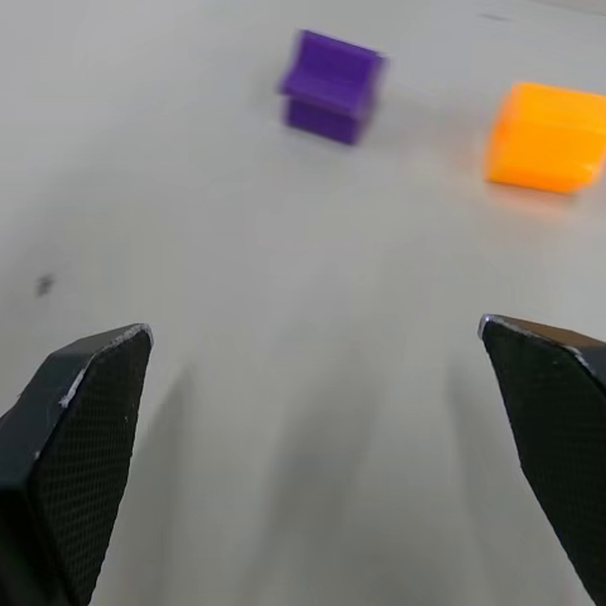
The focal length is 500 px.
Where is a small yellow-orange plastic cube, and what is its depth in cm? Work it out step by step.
Location: (552, 135)
Opposite edges: (544, 190), (561, 88)
Size in pixels = √((561 − 544)² + (190 − 88)²) = 103 px
Actual size ≈ 3.2 cm
Distance = focal length × actual size / size in pixels = 500 × 3.2 / 103 = 15.5 cm
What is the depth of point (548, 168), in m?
0.159
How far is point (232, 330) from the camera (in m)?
0.136
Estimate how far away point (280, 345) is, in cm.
13.4
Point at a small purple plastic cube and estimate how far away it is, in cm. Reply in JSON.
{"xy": [332, 85], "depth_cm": 17.1}
